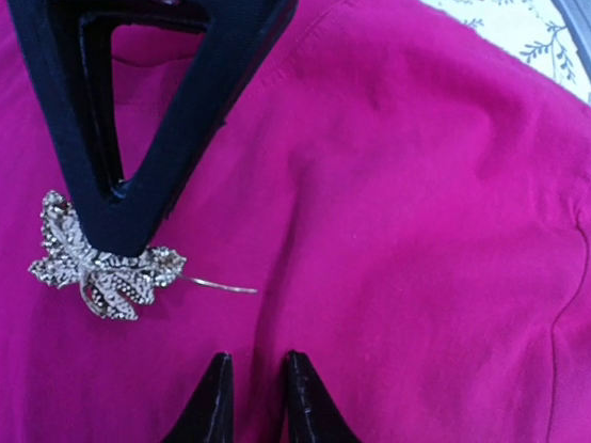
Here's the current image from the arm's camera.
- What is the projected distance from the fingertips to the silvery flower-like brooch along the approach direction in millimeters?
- 7 mm.
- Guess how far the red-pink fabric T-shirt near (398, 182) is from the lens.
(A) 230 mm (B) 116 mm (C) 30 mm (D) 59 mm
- B
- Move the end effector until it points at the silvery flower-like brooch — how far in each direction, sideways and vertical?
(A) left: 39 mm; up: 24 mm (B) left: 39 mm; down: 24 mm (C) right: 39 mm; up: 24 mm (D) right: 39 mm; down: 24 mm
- A
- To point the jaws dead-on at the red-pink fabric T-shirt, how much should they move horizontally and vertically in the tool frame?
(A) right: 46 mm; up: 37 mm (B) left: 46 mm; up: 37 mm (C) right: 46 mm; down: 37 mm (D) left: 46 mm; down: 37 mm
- A
